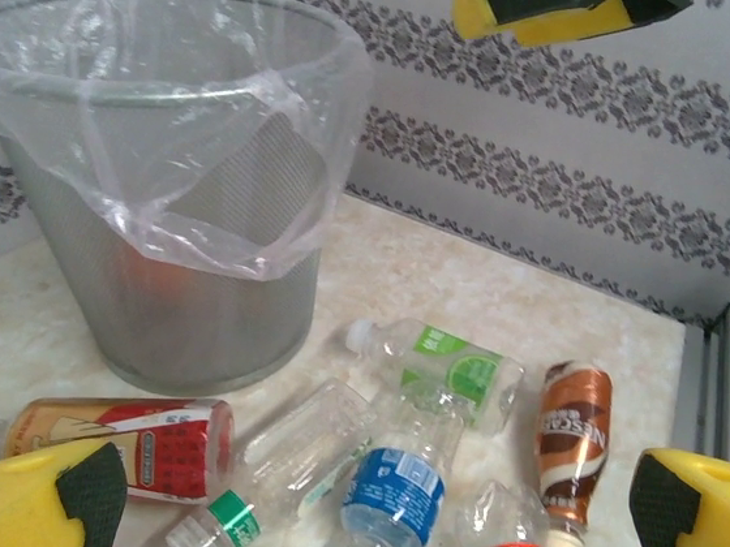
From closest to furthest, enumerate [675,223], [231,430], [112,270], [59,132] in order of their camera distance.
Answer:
1. [59,132]
2. [112,270]
3. [231,430]
4. [675,223]

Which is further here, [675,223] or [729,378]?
[675,223]

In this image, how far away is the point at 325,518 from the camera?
0.378 m

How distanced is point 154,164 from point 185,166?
0.017 meters

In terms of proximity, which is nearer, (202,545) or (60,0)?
(202,545)

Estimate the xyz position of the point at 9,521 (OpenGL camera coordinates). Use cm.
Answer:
(-4.6, -3.2, -6.6)

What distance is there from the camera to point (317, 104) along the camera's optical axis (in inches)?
11.86

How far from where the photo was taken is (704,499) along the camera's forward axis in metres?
0.074

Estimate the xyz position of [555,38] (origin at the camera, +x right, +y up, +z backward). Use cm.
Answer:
(10.9, 13.4, -29.1)

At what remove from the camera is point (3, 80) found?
0.856 ft

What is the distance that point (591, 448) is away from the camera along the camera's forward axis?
38.1 cm

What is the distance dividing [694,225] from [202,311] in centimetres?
55.9

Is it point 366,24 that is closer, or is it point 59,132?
point 59,132

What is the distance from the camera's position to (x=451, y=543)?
0.371 meters

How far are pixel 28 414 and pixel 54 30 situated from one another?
0.968 ft

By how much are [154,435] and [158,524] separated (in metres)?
0.076

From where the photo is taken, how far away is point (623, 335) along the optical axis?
0.561m

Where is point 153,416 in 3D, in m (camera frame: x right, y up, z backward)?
(-0.145, -0.098, -0.349)

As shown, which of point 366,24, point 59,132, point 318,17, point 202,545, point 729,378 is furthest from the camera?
point 366,24

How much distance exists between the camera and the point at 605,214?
2.115 ft

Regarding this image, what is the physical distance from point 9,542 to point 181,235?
0.885 ft

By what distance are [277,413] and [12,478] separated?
1.266 feet

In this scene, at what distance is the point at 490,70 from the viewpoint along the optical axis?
0.632m
